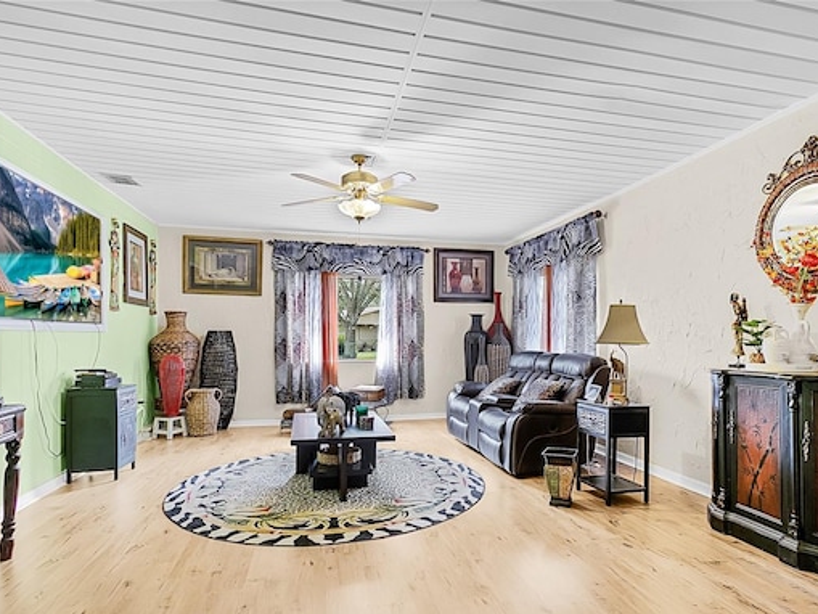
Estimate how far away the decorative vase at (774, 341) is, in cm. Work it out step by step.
Opposite edges: (776, 324), (776, 364)
Real size ≈ 22.9 cm
Size in pixels = 364 − 324 = 40 px
Focal length ≈ 560 px
Distance from the camera = focal length × real size ÷ size in pixels = 560 × 22.9 ÷ 40 = 320.6 cm
